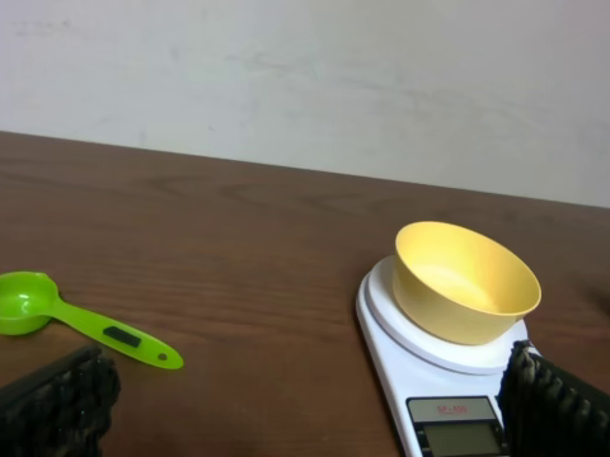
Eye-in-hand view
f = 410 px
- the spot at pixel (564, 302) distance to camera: 46.8 centimeters
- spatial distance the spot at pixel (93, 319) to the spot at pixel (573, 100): 73.2 centimeters
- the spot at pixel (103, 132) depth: 55.9 centimeters
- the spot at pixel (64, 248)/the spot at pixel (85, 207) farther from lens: the spot at pixel (85, 207)
